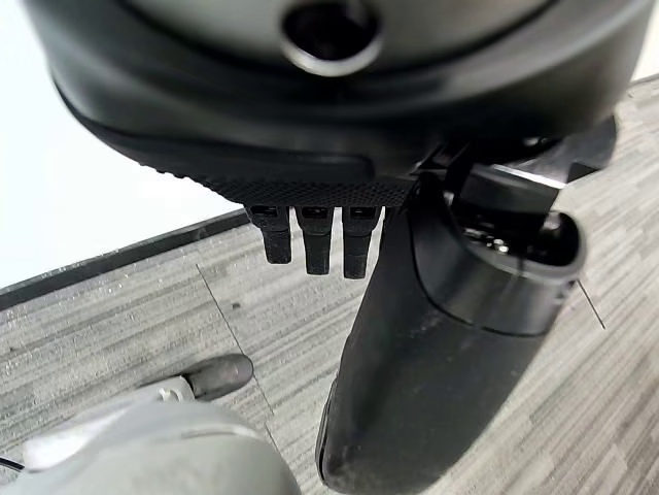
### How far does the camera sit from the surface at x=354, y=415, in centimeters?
approx. 8.0cm

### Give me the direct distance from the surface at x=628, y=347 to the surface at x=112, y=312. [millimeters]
approx. 1237mm

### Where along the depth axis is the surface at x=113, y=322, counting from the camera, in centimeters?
approx. 50.3cm

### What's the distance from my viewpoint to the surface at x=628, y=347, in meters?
approx. 0.871m

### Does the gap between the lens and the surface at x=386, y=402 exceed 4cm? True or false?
true

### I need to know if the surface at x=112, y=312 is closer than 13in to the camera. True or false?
false

